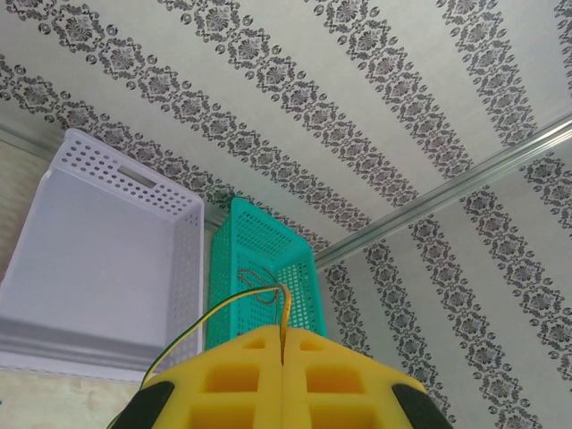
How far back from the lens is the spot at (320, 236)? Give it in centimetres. About 94.6 centimetres
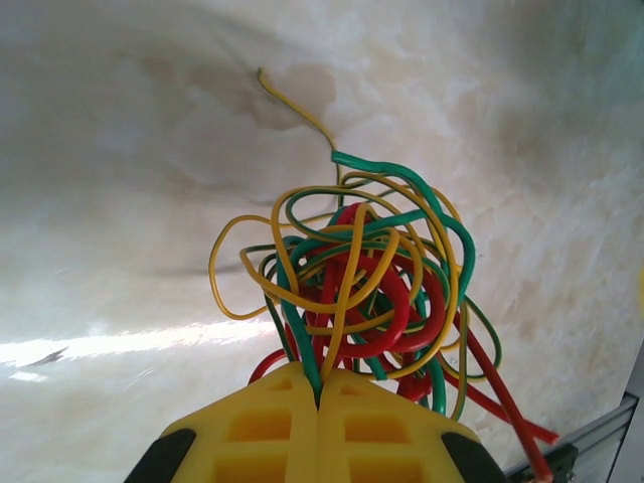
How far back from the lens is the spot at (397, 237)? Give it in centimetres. About 9.3 centimetres
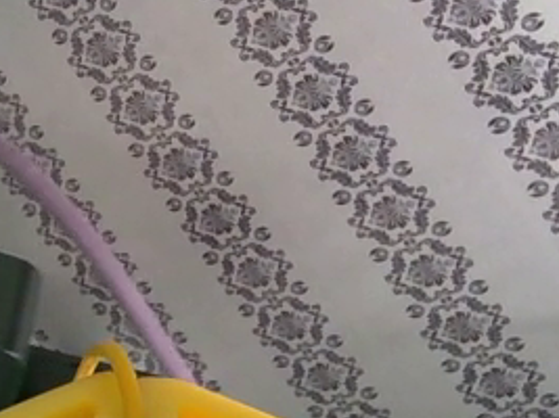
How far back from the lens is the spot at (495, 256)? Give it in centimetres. About 70.6 centimetres
